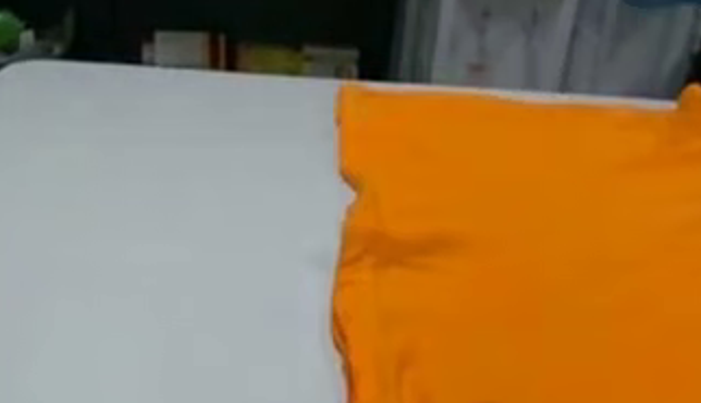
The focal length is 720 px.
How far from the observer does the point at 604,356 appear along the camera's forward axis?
0.965 ft

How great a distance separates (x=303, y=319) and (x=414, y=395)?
0.068 meters

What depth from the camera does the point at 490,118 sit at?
574mm

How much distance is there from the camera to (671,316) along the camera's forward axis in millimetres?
326

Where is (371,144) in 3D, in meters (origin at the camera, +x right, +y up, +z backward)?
(0.014, 0.038, -0.506)

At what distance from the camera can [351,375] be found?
267 mm

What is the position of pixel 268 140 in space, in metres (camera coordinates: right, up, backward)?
(-0.058, 0.042, -0.513)

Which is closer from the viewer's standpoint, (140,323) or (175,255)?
(140,323)

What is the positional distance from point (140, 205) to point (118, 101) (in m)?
0.194

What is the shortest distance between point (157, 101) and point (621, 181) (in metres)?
0.350

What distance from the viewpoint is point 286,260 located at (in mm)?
354

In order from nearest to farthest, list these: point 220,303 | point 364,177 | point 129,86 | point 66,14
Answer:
point 220,303
point 364,177
point 129,86
point 66,14

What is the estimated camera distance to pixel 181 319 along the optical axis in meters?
0.301

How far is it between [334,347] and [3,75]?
0.459m

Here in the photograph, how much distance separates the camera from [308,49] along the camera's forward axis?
1.896 meters

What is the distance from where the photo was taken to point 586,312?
0.326m

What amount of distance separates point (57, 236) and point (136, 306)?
0.082m

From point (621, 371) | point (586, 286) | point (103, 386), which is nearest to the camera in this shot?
point (103, 386)

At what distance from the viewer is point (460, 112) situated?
0.586 m

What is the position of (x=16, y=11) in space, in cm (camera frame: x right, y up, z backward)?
(-87.3, 48.9, -191.0)

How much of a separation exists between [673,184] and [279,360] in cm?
32.8

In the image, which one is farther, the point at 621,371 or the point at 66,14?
the point at 66,14
